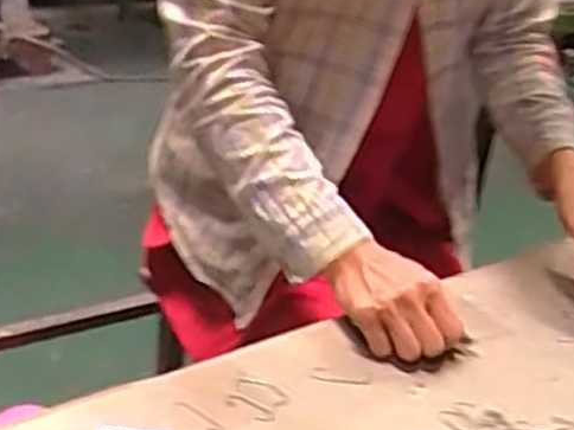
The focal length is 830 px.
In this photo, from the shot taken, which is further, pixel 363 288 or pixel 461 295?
pixel 461 295

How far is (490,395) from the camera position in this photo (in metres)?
0.612

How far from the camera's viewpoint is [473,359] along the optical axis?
25.69 inches

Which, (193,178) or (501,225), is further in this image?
(501,225)

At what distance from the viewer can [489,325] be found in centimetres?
70.3

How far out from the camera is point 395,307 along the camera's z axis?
627 millimetres

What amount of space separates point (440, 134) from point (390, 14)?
17.2 centimetres

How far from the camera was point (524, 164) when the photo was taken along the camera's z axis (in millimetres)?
916

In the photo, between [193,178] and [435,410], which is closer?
[435,410]

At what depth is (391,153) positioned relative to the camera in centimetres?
90.8

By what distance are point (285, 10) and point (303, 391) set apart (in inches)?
15.34

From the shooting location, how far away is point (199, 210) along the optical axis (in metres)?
0.913

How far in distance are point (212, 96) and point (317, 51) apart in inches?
5.95

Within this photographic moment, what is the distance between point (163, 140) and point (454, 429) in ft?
1.640

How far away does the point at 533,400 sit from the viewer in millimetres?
606

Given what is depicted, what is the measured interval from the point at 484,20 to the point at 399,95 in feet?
0.482

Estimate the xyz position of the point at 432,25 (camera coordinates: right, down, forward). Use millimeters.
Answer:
(152, -197, 876)

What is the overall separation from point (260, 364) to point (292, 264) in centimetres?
11.6

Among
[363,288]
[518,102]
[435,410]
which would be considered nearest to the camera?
[435,410]

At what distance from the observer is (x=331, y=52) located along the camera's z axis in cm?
83.0

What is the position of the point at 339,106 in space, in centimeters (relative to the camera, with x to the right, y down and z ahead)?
(5.5, -11.2, 86.4)

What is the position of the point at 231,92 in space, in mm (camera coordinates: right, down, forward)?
(-48, -106, 738)

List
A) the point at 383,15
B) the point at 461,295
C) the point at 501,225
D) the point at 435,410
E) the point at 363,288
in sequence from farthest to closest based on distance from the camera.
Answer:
the point at 501,225 > the point at 383,15 > the point at 461,295 > the point at 363,288 > the point at 435,410
